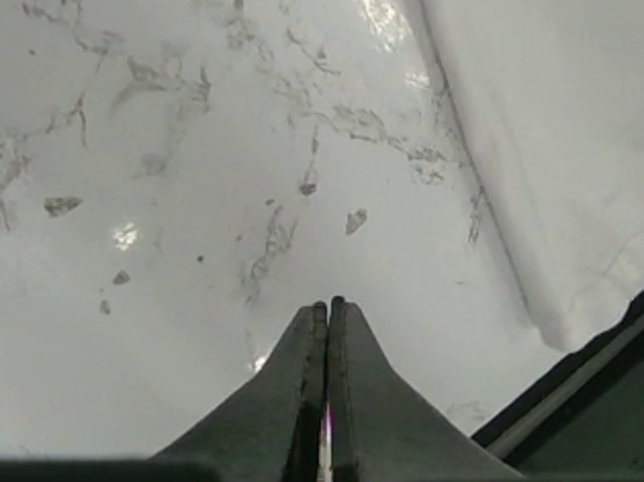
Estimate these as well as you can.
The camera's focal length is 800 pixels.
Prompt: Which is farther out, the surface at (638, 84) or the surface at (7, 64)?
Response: the surface at (638, 84)

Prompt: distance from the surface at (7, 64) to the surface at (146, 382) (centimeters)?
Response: about 12.4 cm

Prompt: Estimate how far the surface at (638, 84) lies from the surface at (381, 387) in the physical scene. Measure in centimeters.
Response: about 25.8 cm

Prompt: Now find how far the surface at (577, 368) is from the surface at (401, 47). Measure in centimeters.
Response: about 19.8 cm

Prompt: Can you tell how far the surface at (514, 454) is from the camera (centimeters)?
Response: about 39.6 cm

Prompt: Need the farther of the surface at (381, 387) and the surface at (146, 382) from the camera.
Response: the surface at (146, 382)

